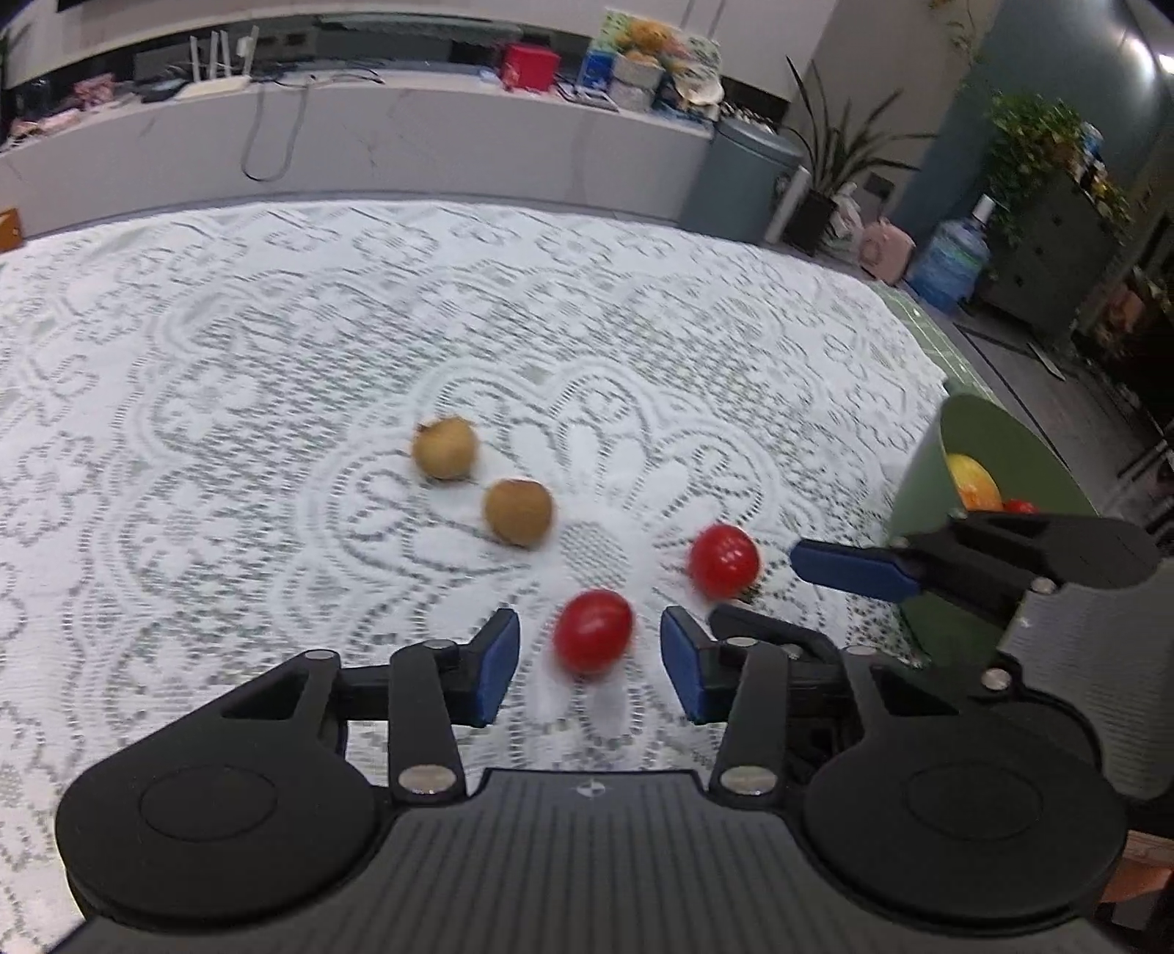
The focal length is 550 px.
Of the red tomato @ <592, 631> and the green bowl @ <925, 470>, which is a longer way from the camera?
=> The green bowl.
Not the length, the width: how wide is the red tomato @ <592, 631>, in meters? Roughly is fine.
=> Around 0.03 meters.
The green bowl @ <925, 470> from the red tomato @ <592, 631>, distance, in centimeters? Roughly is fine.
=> Around 18 centimeters.
